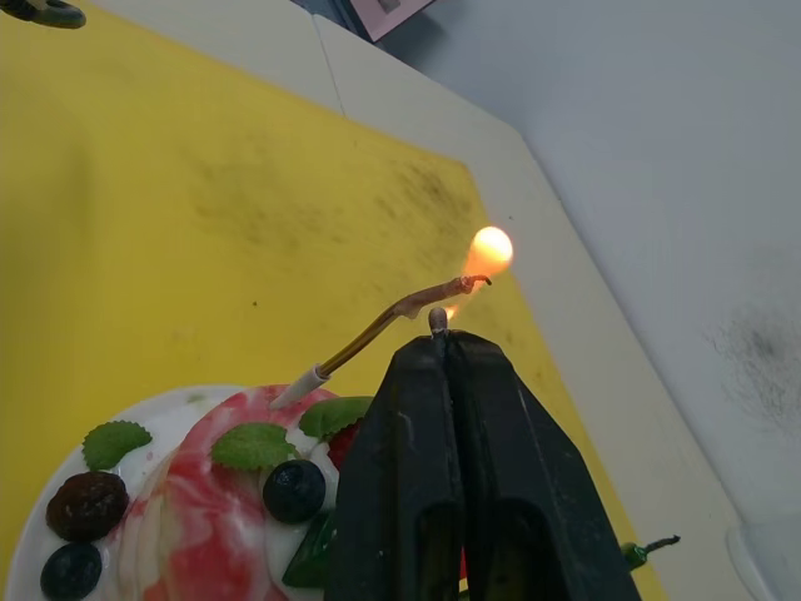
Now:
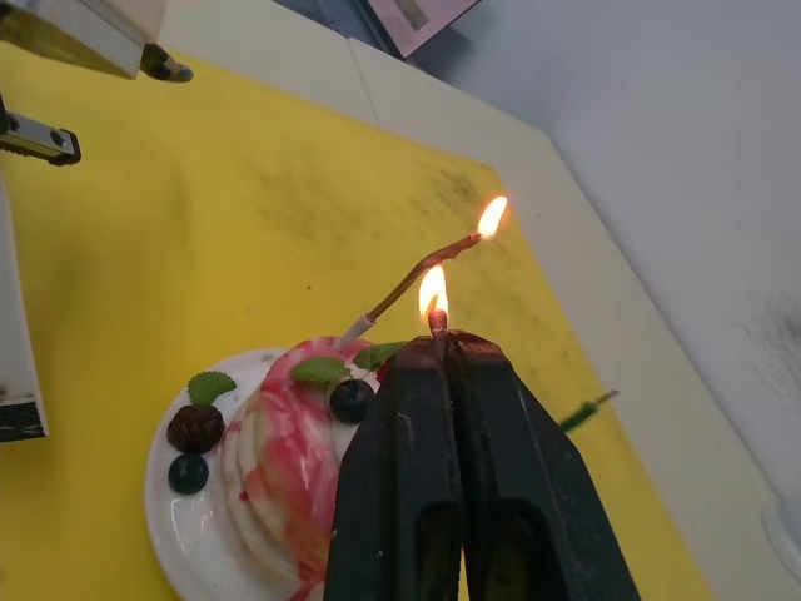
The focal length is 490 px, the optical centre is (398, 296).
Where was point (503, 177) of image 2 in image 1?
[476, 175]
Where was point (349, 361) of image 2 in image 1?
[294, 426]
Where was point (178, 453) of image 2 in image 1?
[59, 543]
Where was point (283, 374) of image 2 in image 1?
[203, 448]
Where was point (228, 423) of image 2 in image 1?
[132, 499]
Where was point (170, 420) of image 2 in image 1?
[52, 495]
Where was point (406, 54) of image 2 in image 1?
[375, 37]
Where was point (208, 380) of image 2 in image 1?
[112, 433]
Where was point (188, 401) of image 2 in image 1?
[81, 465]
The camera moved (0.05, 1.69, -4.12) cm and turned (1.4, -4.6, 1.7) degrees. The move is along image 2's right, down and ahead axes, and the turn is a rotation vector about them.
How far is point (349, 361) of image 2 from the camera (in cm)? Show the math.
Same point in image 1: (294, 426)
Lens distortion: small
With the camera's turn undone = (294, 426) rotated by (-1.4, 4.6, -1.7) degrees = (338, 440)
Parallax in y = 440 − 361 = 79 px
Pixels from centre = 440 − 296 = 144 px
Depth = (focal length × move down − pixels from centre × move ahead) ÷ parallax = (490 × 1.69 − 144 × (-4.12)) ÷ 79 = (828.1 − (-593.28)) ÷ 79 = 1421.38 ÷ 79 = 18.0 cm
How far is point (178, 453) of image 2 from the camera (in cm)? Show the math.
Same point in image 1: (59, 543)
Lens distortion: small
With the camera's turn undone = (59, 543) rotated by (-1.4, 4.6, -1.7) degrees = (118, 555)
Parallax in y = 555 − 453 = 102 px
Pixels from centre = 555 − 296 = 259 px
Depth = (focal length × move down − pixels from centre × move ahead) ÷ parallax = (490 × 1.69 − 259 × (-4.12)) ÷ 102 = (828.1 − (-1067.08)) ÷ 102 = 1895.18 ÷ 102 = 18.6 cm
